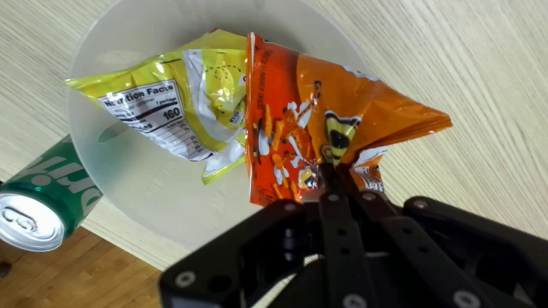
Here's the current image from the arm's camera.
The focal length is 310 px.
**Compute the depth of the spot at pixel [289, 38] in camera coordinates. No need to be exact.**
0.25 metres.

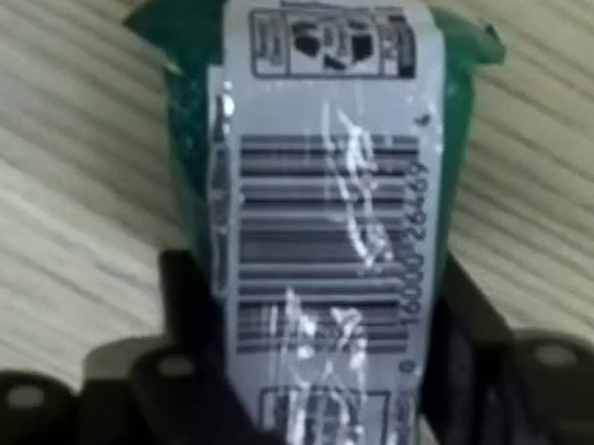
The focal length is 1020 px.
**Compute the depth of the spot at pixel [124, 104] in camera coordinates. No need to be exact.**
0.17 metres.

